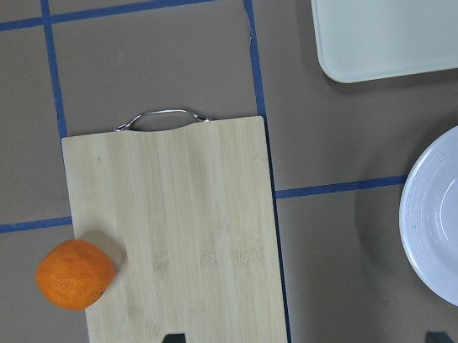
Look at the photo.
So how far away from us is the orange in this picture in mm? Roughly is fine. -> 416
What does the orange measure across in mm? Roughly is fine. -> 71
